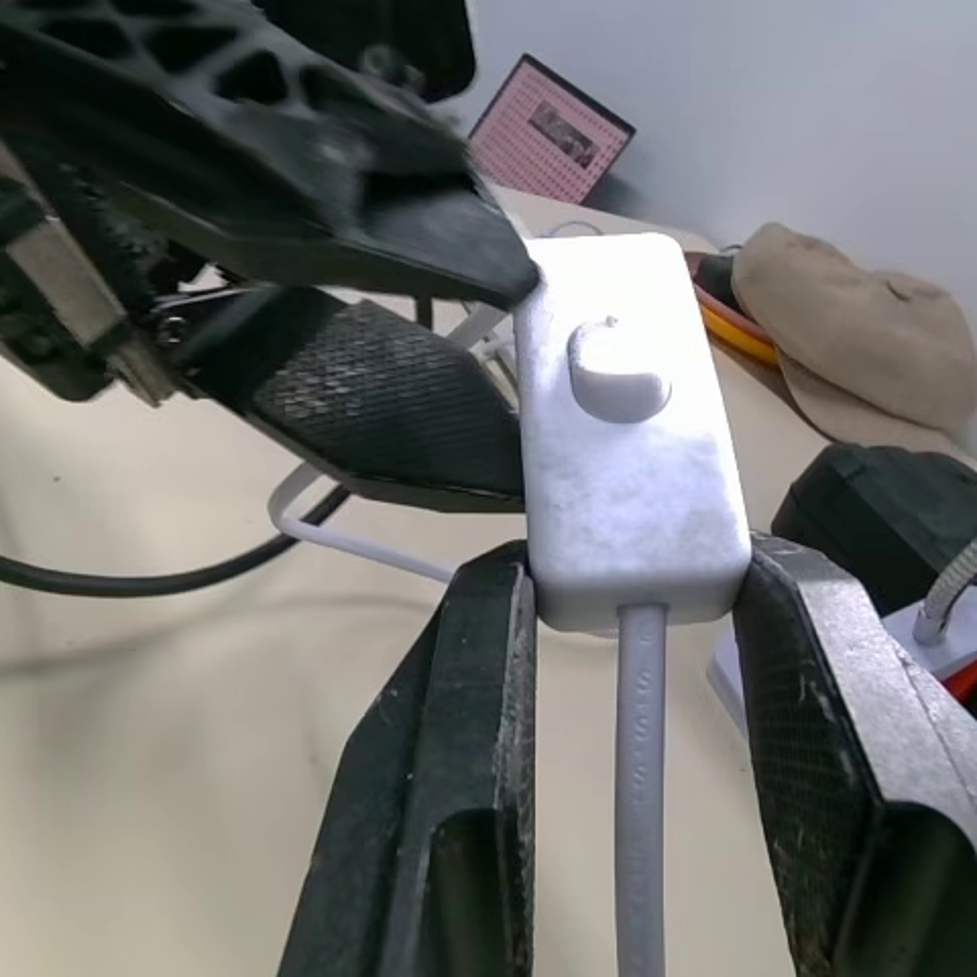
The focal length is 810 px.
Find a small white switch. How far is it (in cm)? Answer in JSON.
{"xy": [621, 387], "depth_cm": 9.5}
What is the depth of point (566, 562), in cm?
9.0
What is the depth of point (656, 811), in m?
0.087
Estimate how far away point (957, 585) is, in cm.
27.5
